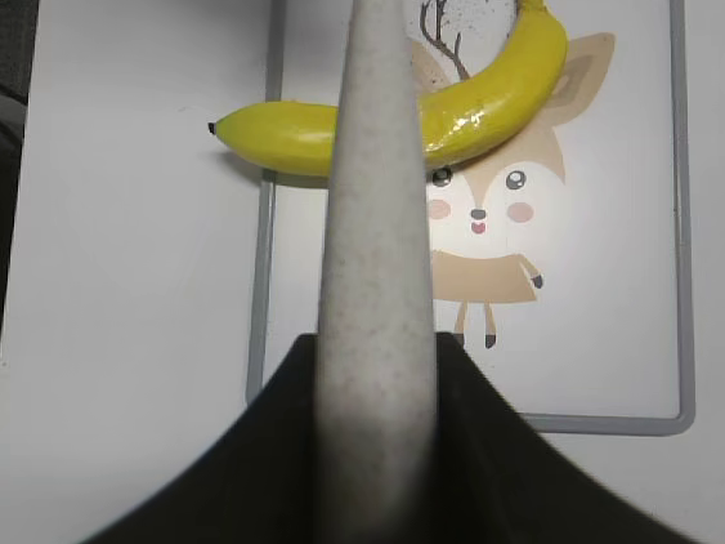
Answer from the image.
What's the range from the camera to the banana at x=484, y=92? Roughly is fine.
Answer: The camera is 12 inches from the banana at x=484, y=92.
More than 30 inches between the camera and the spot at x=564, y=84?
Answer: no
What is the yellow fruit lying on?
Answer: Partly on the white board with the grey border
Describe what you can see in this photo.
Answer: A yellow banana lies across a white board with a grey border and a cartoon deer printed on it, all on a pale surface. A long, speckled grey piece runs down the middle of the view, close to the camera, and blocks part of the scene. There is a dark, blurry shape around its lower end.
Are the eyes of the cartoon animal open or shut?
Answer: Open
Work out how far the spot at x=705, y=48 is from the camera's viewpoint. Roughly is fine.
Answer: 13 inches, roughly.
